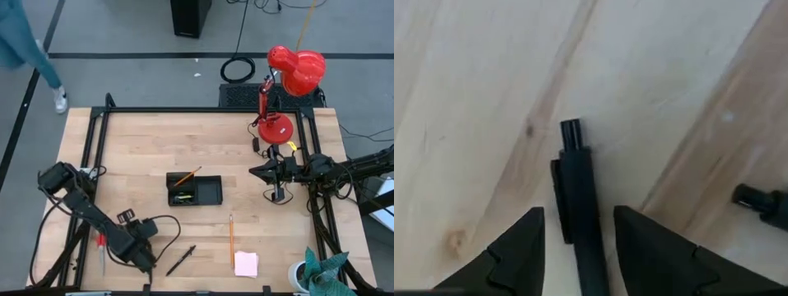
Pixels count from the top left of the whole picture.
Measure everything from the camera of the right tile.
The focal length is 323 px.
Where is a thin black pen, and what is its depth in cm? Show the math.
Position in the image: (580, 239)
Opposite edges: (562, 231), (600, 226)
Size in the image = √((600 − 562)² + (231 − 226)²) = 38 px
Real size ≈ 1.3 cm
Depth = focal length × real size ÷ size in the image = 323 × 1.3 ÷ 38 = 11.1 cm
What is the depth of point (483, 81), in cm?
11.5
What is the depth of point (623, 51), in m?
0.101
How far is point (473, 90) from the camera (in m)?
0.117
